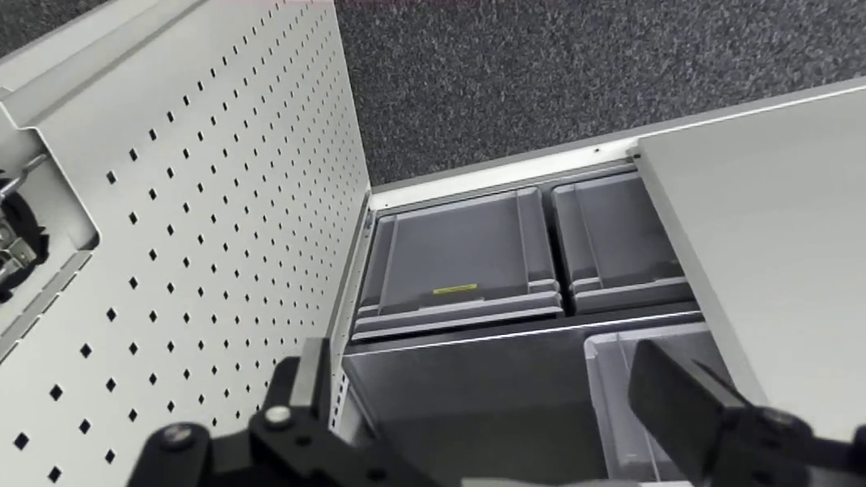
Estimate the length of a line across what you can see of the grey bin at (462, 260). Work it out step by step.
Actual size ≈ 38.6 cm
Edges: (365, 275), (549, 250)
Size in the image = √((549 - 365)² + (275 - 250)²) = 186 px
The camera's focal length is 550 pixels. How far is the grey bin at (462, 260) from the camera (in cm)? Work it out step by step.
Distance = focal length · actual size / size in the image = 550 · 38.6 / 186 = 114.1 cm
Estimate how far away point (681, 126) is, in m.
1.190
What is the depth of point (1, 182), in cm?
34.2
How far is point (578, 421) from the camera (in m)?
1.071
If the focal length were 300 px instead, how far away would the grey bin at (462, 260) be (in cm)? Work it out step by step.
Distance = focal length · actual size / size in the image = 300 · 38.6 / 186 = 62.3 cm
